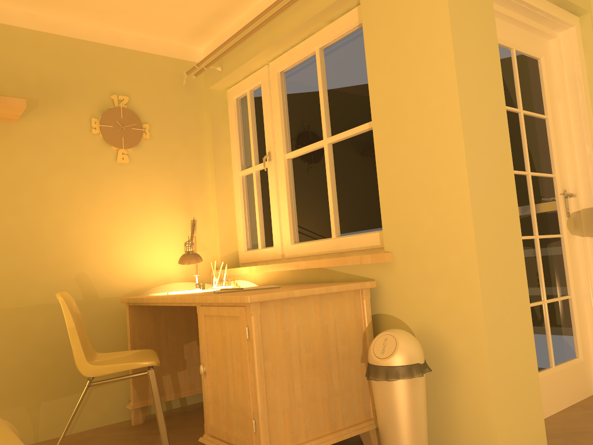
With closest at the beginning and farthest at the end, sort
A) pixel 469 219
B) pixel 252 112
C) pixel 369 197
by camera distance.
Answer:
pixel 469 219, pixel 369 197, pixel 252 112

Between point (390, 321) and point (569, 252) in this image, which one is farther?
point (569, 252)

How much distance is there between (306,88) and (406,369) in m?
1.74

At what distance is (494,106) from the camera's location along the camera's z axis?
214 centimetres

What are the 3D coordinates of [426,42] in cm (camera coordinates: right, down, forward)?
(53, -74, 211)

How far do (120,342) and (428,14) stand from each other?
2425 millimetres

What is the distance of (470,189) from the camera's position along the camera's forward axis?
196 centimetres

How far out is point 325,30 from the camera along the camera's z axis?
279cm

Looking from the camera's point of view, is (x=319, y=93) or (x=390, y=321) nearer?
(x=390, y=321)

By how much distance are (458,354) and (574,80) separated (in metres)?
1.84

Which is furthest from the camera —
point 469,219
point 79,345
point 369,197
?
point 369,197

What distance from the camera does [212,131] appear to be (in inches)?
140

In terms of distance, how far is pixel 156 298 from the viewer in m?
2.56

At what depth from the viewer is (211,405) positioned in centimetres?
217

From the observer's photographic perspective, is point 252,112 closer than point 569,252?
No

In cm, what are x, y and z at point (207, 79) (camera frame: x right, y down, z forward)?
(-62, -100, 359)

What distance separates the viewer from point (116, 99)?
3.21 m

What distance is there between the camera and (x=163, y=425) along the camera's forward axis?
2.27 m

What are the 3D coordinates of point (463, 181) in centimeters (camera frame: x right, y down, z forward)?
(64, -16, 198)

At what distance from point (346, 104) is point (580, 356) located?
183cm

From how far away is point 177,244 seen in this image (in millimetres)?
3351

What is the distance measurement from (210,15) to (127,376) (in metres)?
2.17

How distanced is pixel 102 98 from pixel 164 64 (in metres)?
0.52
